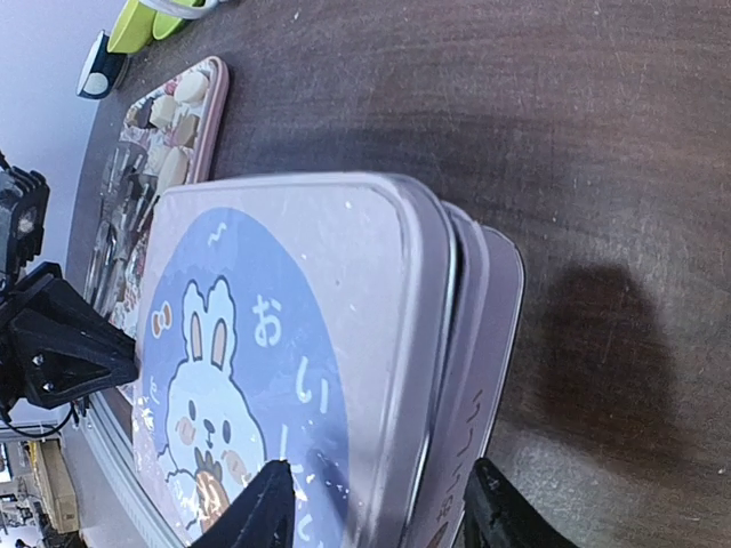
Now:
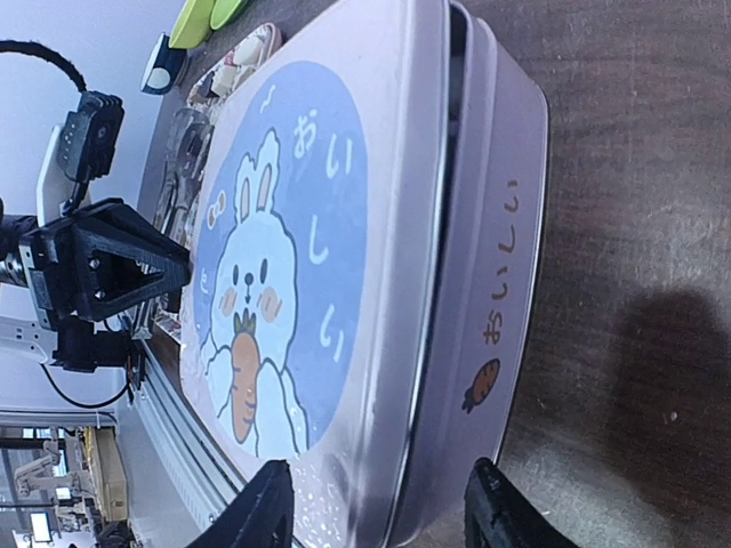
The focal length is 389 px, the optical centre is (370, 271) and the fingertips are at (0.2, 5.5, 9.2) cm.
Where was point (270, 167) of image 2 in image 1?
[224, 324]
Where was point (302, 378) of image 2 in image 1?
out of view
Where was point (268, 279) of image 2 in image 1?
[233, 443]
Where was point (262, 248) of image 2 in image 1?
[222, 407]
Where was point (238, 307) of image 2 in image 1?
[198, 444]
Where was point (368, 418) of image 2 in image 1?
out of view
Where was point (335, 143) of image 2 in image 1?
[306, 367]
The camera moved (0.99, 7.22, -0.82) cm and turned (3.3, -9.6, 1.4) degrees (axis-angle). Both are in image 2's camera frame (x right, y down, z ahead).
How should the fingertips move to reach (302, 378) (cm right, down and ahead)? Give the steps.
Match in image 1: out of view, so can't triangulate
Depth by eye ≈ 11.2 cm
Right of the camera ≈ -2.1 cm
Down from the camera ≈ 3.2 cm
Offset = (right, down, depth) - fingertips = (-2.1, 3.2, 11.2) - (0.2, 5.5, 9.2) = (-2.3, -2.3, 2.0) cm
Is that point where the fingertips would close? no
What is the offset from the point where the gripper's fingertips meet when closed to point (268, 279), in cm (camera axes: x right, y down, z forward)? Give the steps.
Match in image 1: (233, 443)
Lens distortion: too large to triangulate
Depth by eye ≈ 13.6 cm
Right of the camera = (x - centre x) × depth / focal length = (268 - 370) × 13.6 / 389 = -3.6 cm
Down from the camera = (y - centre y) × depth / focal length = (279 - 271) × 13.6 / 389 = 0.3 cm
Offset = (right, down, depth) - fingertips = (-3.6, 0.3, 13.6) - (0.2, 5.5, 9.2) = (-3.8, -5.2, 4.4) cm
Is that point where the fingertips would close? no
